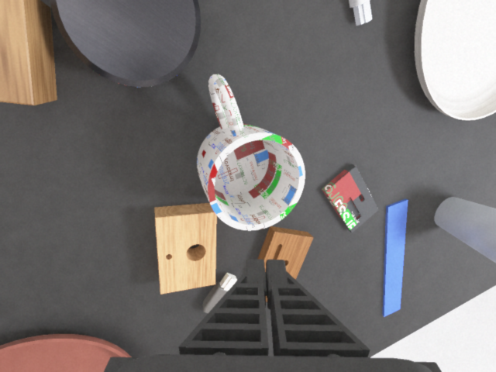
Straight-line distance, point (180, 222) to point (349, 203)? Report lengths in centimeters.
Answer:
19
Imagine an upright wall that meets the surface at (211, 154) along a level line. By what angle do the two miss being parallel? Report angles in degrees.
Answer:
1
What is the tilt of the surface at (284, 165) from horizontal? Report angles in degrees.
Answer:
89
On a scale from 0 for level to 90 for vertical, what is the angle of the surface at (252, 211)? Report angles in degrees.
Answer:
89
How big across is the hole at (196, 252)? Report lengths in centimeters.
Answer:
2
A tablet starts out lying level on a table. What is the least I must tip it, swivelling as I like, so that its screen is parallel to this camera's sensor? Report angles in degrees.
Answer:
28
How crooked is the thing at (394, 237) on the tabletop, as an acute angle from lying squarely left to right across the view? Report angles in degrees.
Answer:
79
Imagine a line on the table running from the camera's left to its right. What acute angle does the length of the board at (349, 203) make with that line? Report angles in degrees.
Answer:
54
